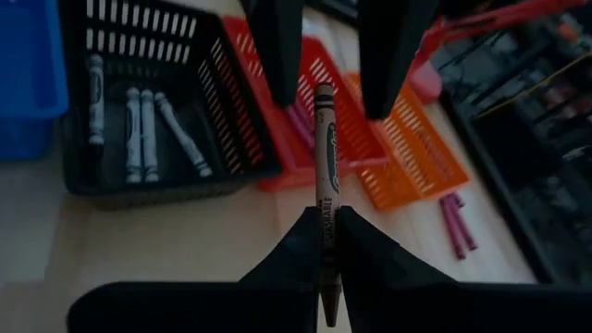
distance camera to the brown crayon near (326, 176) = 11 cm
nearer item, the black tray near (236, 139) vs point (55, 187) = point (55, 187)
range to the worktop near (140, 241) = 18 cm
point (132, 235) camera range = 18 cm
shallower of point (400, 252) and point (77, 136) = point (400, 252)
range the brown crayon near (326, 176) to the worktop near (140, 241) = 13 cm
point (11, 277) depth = 14 cm
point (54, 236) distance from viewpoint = 16 cm
